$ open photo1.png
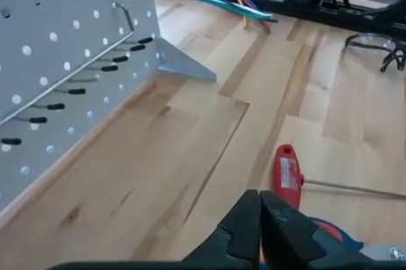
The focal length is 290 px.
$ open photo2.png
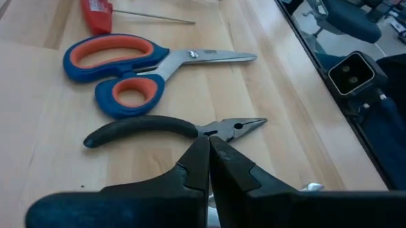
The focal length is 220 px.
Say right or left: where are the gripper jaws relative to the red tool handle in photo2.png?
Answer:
right
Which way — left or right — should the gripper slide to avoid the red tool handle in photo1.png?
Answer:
left
